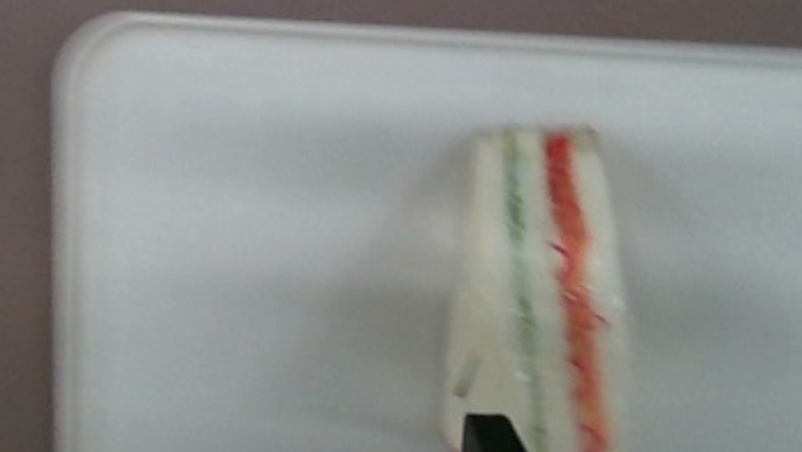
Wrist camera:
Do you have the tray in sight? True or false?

True.

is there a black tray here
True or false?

False.

